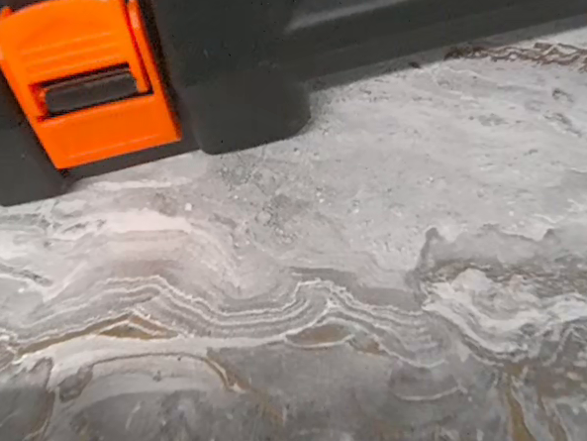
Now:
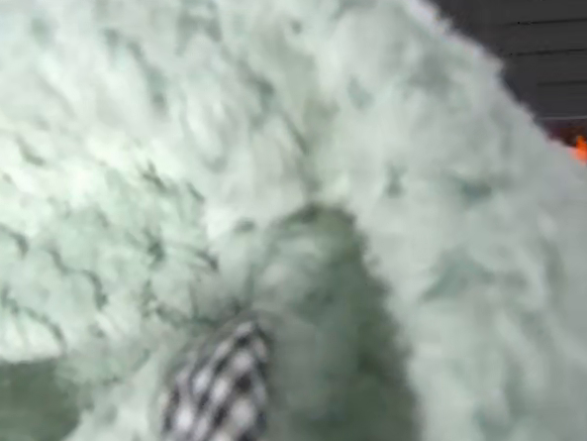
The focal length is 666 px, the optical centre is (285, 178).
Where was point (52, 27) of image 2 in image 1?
out of view
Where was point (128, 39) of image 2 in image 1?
out of view
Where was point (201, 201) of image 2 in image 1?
out of view
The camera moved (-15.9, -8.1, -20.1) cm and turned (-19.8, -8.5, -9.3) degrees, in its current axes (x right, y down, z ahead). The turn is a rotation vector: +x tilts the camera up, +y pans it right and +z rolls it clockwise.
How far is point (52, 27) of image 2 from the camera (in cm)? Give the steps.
Same point in image 1: out of view, so can't triangulate
Estimated depth ≈ 7.9 cm
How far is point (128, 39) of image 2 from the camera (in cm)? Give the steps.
Same point in image 1: out of view, so can't triangulate
Estimated depth ≈ 7.6 cm
